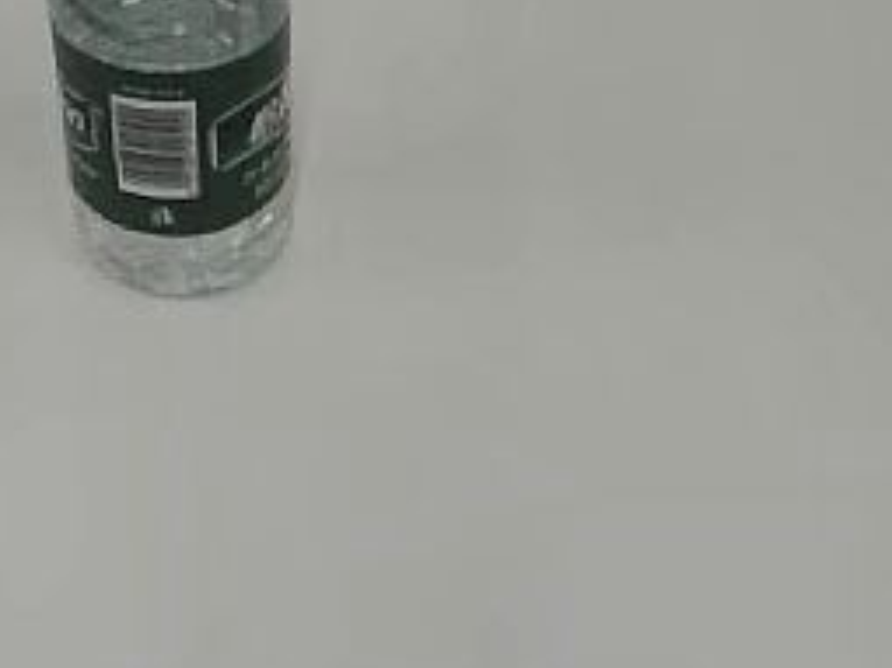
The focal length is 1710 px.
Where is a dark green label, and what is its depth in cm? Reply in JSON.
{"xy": [176, 145], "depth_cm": 43.0}
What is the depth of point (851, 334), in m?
0.48
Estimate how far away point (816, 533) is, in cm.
43.3
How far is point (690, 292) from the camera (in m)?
0.49
